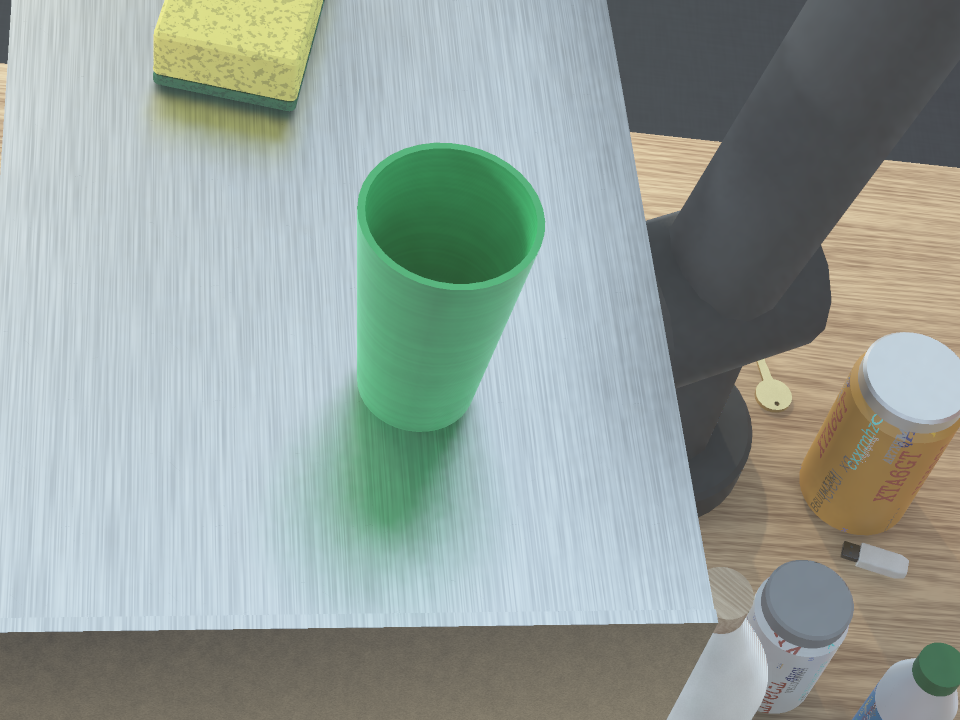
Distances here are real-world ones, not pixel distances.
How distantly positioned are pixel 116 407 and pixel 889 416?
0.63m

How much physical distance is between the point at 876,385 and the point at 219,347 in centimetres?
58.1

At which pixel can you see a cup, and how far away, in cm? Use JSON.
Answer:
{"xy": [446, 240], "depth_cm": 80.1}

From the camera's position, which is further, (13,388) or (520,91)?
(520,91)

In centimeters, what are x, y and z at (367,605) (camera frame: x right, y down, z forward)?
(-4.5, 9.8, 77.1)

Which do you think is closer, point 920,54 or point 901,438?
point 920,54

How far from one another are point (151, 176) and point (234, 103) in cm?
6.0

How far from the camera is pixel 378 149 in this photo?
90.9 cm

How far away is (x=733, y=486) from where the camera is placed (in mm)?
1377

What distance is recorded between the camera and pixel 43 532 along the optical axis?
30.24 inches

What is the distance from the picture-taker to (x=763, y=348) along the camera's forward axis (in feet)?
4.04

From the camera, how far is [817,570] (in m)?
1.23

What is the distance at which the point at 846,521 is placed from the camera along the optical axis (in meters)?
1.37

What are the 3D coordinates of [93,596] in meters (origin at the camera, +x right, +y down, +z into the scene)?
(-0.151, 0.092, 0.755)

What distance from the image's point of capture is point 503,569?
0.79m

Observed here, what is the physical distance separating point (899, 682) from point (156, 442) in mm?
580

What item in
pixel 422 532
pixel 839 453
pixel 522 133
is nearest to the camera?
pixel 422 532

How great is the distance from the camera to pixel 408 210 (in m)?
0.78

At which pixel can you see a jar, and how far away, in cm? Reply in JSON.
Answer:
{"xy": [883, 434], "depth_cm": 128.1}
